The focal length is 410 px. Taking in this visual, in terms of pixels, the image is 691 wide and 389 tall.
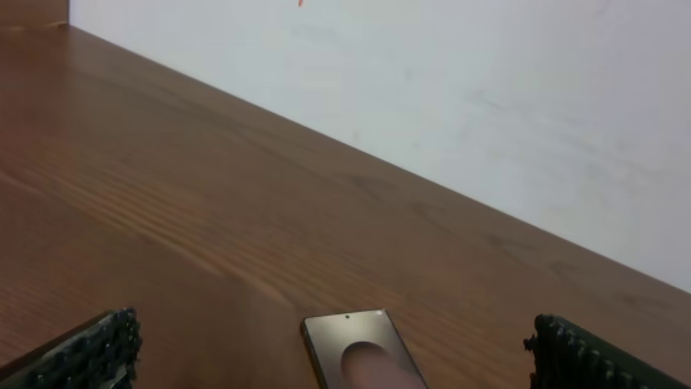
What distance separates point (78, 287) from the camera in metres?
0.270

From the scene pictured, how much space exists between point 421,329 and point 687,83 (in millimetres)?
484

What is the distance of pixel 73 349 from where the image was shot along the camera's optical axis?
0.246 feet

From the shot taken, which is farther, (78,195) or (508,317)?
(508,317)

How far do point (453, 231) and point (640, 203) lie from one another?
0.311 meters

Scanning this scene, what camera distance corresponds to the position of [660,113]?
0.536m

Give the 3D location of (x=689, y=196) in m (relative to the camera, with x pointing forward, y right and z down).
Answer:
(0.575, 0.494, 0.004)

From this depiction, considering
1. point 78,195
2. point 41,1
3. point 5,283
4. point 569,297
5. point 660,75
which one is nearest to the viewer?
point 5,283

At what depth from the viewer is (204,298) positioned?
299 mm

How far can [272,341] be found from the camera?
290mm

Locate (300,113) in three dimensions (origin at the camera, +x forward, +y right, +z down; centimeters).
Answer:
(64.0, -7.2, -12.8)

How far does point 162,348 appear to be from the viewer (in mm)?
256

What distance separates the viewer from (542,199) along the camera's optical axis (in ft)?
2.036

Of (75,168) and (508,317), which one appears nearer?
(75,168)

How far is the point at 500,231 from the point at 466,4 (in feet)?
1.014

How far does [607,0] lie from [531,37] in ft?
0.304

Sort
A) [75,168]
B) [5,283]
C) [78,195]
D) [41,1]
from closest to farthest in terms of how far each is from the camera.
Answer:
[5,283]
[78,195]
[75,168]
[41,1]

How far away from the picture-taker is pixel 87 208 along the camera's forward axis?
0.332 metres

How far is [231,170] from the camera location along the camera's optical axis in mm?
454

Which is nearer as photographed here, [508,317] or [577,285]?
[508,317]

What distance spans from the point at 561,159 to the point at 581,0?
21.2cm

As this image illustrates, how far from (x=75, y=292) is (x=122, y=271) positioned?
0.033 metres

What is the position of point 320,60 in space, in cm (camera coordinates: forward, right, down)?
(59.9, -3.8, -19.9)
